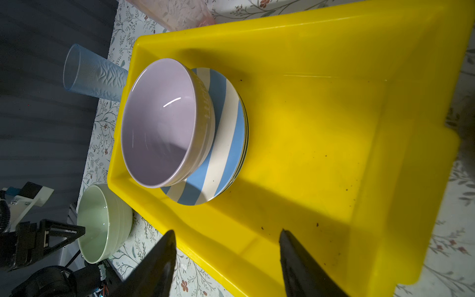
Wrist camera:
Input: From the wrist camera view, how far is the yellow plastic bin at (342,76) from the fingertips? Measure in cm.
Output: 21 centimetres
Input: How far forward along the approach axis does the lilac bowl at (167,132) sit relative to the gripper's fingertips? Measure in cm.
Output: 19 centimetres
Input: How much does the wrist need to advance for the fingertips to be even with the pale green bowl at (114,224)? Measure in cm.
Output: 18 centimetres
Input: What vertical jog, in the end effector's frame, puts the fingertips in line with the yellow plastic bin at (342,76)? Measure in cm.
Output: 7 centimetres up
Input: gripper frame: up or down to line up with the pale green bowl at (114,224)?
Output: Down
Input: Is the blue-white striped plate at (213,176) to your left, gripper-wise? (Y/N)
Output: Y
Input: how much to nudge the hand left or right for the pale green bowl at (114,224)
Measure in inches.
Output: 9 inches to the left
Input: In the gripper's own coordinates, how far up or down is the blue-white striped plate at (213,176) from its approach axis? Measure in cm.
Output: 6 centimetres down
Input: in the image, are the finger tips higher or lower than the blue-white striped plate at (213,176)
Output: Lower
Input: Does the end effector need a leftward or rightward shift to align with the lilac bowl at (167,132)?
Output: Left
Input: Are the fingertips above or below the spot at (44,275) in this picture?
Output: Above
